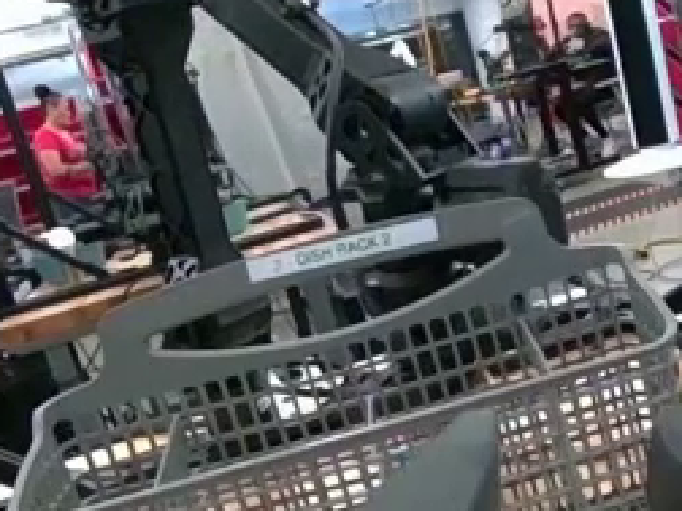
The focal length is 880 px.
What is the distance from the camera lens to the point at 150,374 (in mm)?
509

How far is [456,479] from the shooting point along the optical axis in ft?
0.263

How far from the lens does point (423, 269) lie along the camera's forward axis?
1.796 feet

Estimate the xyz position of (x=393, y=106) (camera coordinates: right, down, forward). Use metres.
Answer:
(0.036, -0.096, 0.581)

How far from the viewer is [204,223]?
0.737m

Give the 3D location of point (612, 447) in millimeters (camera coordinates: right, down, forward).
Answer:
(134, 95, 416)

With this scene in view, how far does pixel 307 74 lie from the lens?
0.611 metres

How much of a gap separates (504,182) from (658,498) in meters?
0.485

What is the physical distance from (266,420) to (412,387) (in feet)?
0.280

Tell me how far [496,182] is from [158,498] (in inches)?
11.37

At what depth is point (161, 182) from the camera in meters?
0.734

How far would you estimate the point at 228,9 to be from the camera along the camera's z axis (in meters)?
0.640

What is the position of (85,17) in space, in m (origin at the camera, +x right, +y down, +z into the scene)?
(-0.180, -0.171, 0.689)

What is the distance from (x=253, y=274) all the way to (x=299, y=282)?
0.026 meters

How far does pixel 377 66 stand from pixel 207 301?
212mm

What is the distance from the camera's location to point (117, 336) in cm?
50.8

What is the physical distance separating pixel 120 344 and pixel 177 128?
10.15 inches

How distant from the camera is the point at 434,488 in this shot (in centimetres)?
7.8
